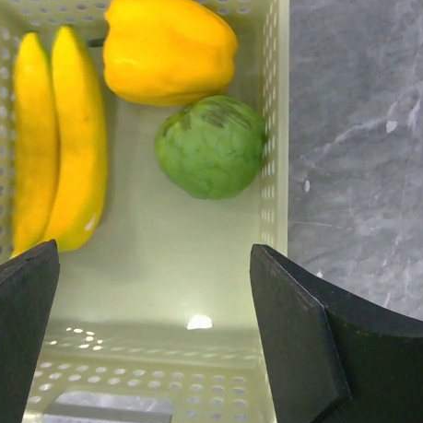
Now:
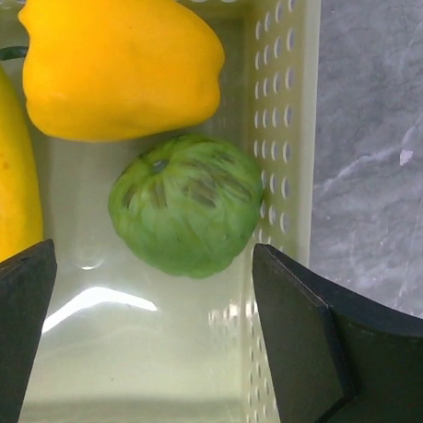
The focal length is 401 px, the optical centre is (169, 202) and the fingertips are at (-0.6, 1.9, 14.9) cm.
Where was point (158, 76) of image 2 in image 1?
[189, 51]
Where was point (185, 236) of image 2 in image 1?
[202, 147]
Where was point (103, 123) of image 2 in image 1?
[153, 84]
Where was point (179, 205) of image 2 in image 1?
[199, 127]
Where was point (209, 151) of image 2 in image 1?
[223, 98]
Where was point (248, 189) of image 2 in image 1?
[248, 120]
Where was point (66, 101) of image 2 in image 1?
[130, 66]
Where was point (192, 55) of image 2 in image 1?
[212, 39]
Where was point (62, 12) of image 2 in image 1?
[131, 9]
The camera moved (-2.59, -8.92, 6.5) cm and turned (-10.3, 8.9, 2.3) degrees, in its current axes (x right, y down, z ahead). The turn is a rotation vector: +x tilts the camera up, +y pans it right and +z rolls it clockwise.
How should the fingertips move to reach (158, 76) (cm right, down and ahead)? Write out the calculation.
Same point in image 1: (189, 51)
Lens distortion: small
Without the rotation = (189, 51) rotated by (10.3, -8.9, -2.3) degrees = (117, -39)
Shift in y = -39 − 76 = -115 px
Pixels from centre = -39 − 202 = -241 px
Depth = (focal length × move down − pixels from centre × move ahead) ÷ shift = (401 × (-8.92) − (-241) × 6.5) ÷ (-115) = (-3576.92 − (-1566.5)) ÷ (-115) = -2010.42 ÷ (-115) = 17.5 cm
Right of the camera = (x − centre x) × depth ÷ focal length = (158 − 169) × 17.5 ÷ 401 = -0.5 cm
Down from the camera = (y − centre y) × depth ÷ focal length = (76 − 202) × 17.5 ÷ 401 = -5.5 cm
Offset = (right, down, depth) − fingertips = (-0.5, -5.5, 17.5) − (-0.6, 1.9, 14.9) = (0.1, -7.4, 2.6) cm
Between the fingers? no
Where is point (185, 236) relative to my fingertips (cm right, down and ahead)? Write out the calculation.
Same point in image 1: (202, 147)
Lens distortion: small
Without the rotation = (202, 147) rotated by (10.3, -8.9, -2.3) degrees = (136, 71)
Shift in y = 71 − 236 = -165 px
Pixels from centre = 71 − 202 = -131 px
Depth = (focal length × move down − pixels from centre × move ahead) ÷ shift = (401 × (-8.92) − (-131) × 6.5) ÷ (-165) = (-3576.92 − (-851.5)) ÷ (-165) = -2725.42 ÷ (-165) = 16.5 cm
Right of the camera = (x − centre x) × depth ÷ focal length = (185 − 169) × 16.5 ÷ 401 = 0.7 cm
Down from the camera = (y − centre y) × depth ÷ focal length = (236 − 202) × 16.5 ÷ 401 = 1.4 cm
Offset = (right, down, depth) − fingertips = (0.7, 1.4, 16.5) − (-0.6, 1.9, 14.9) = (1.3, -0.5, 1.6) cm
Between the fingers? maybe
